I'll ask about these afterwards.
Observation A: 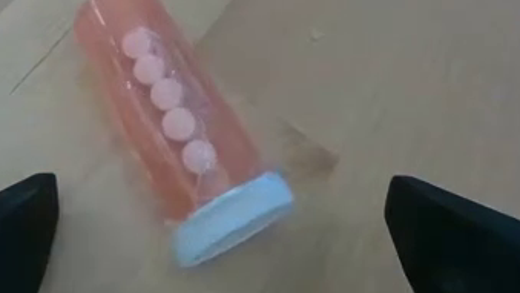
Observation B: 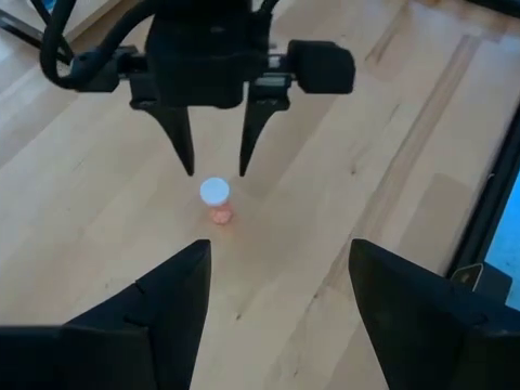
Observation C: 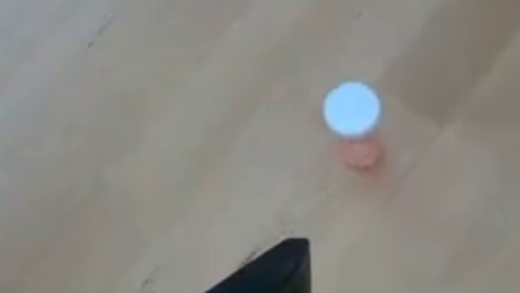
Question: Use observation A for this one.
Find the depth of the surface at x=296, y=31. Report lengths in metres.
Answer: 0.145 m

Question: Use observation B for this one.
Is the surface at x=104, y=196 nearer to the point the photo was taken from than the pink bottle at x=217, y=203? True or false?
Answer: false

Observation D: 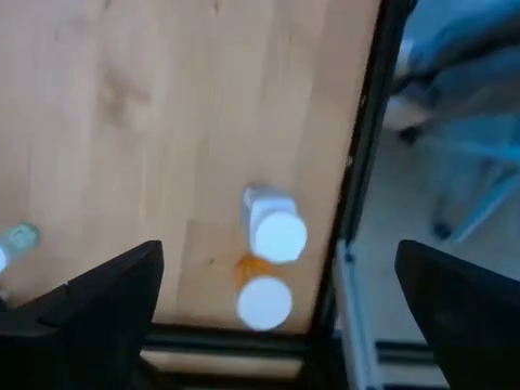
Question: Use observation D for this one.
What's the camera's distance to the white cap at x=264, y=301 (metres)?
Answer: 0.285 m

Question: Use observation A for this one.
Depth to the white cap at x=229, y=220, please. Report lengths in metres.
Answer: 0.106 m

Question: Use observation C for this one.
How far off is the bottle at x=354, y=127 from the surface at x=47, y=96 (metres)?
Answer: 0.206 m

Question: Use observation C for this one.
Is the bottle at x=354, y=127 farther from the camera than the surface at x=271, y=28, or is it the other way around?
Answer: the surface at x=271, y=28

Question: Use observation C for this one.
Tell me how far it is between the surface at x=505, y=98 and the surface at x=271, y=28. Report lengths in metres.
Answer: 0.147 m

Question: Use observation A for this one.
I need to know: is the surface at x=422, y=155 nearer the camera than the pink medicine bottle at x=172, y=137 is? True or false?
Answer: false

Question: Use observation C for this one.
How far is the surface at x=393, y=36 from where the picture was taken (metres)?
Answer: 0.371 m

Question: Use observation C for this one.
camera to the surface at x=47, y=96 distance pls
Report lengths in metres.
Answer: 0.409 m

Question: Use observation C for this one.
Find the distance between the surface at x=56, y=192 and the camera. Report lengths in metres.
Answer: 0.385 m

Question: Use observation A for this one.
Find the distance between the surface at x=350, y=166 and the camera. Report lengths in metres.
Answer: 0.134 m

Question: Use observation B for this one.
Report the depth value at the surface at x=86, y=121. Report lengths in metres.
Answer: 0.430 m

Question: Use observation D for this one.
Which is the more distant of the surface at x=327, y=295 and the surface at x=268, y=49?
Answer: the surface at x=327, y=295

